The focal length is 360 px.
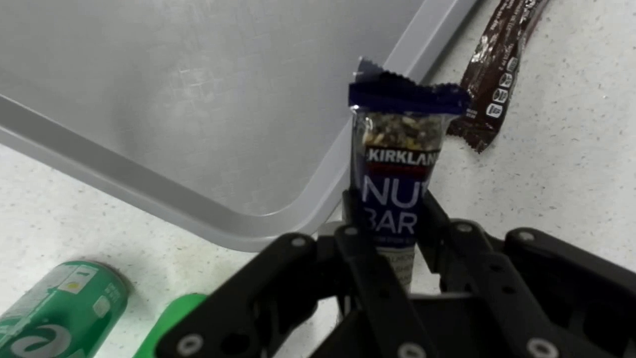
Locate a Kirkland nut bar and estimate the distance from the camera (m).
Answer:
(399,143), 0.135 m

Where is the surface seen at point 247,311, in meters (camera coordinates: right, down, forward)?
(-0.017, 0.032, 0.089)

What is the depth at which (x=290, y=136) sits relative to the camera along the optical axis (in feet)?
0.761

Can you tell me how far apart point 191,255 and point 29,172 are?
0.379 ft

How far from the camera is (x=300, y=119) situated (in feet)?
0.749

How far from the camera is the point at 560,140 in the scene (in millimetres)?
243

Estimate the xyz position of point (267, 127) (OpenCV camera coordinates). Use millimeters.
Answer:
(-32, -32, 229)

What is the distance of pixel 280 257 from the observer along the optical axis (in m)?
0.112

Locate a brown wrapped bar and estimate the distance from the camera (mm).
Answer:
[496,79], 198 mm

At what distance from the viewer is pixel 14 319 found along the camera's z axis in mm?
202

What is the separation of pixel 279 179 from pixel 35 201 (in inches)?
6.40

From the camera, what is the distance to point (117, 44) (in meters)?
0.207

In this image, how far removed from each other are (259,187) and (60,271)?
0.467ft

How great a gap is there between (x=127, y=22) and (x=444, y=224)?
0.197m

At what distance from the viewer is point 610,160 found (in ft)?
0.819

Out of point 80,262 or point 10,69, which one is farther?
point 80,262

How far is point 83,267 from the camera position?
0.817 feet

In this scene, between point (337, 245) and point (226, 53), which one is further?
point (226, 53)

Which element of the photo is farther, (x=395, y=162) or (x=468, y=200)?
(x=468, y=200)
